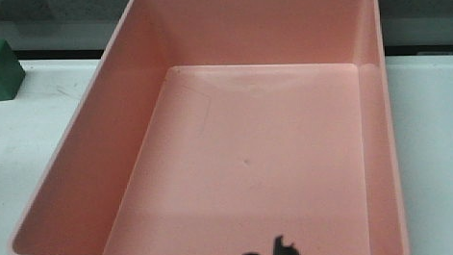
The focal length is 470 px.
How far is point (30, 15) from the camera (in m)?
0.539
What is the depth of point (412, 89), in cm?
49.7
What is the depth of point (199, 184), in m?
0.434
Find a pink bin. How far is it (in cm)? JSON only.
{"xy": [230, 128], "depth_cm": 47.9}
